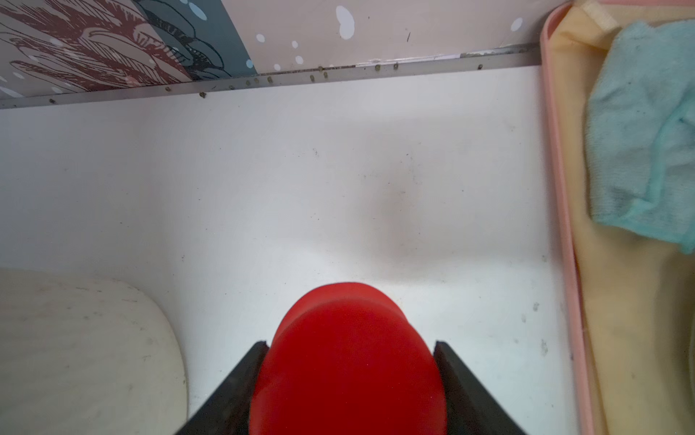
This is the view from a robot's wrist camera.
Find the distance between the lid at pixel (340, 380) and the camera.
around 7.6 centimetres

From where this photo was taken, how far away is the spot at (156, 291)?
around 21.8 centimetres

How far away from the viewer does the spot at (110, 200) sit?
around 25.0 centimetres

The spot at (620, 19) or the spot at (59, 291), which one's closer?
the spot at (59, 291)

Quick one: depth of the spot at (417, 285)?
around 18.9 centimetres

